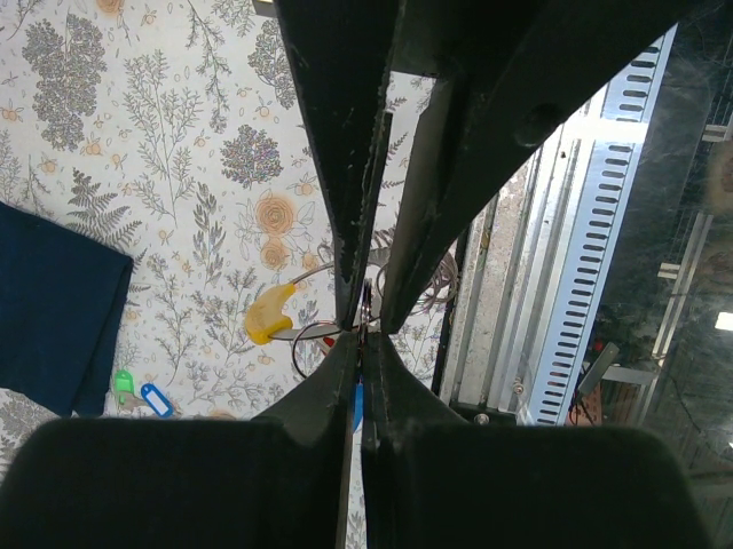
> Estimate the distance from the camera to pixel (616, 262). Measure in millimeters.
404
> How far is pixel (53, 386) from me, looking through this camera in millimeters?
514
> camera to pixel (236, 169) distance pls
Measure in millimeters.
436
> please estimate depth for pixel (359, 190)
Measure in millimeters.
97
> Do you think pixel (324, 382) or pixel (26, 305) is closer to the camera?
pixel (324, 382)
> Find the distance between pixel (207, 355) and the camera. Measure in millimeters.
500
